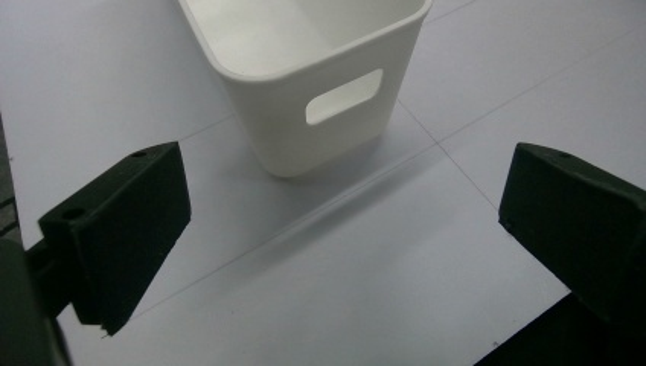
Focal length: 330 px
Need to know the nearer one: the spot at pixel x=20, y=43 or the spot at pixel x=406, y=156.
the spot at pixel x=406, y=156

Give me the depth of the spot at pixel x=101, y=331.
17.2 cm

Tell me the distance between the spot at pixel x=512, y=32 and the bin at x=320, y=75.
20.6 cm

